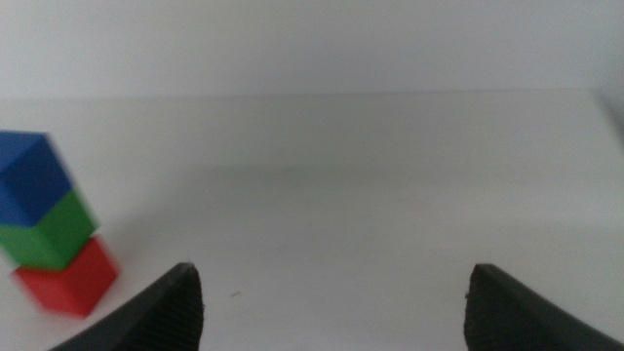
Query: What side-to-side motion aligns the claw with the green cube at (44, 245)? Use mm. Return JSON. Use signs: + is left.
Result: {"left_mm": 213}
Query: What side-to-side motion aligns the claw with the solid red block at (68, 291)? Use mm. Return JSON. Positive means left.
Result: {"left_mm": 207}
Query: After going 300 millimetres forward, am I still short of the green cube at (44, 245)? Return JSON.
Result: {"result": false}
